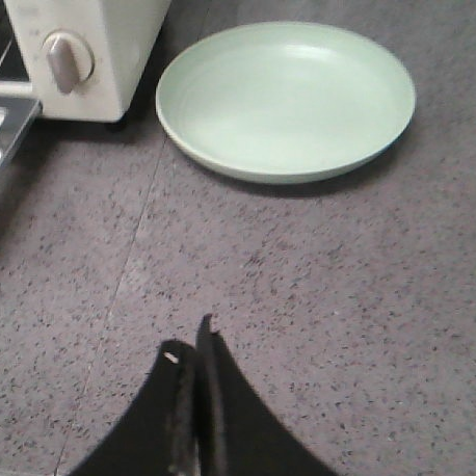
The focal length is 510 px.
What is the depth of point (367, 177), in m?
0.373
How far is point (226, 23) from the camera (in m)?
0.536
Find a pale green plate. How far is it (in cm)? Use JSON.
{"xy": [271, 103], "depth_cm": 43.3}
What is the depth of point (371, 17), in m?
0.521
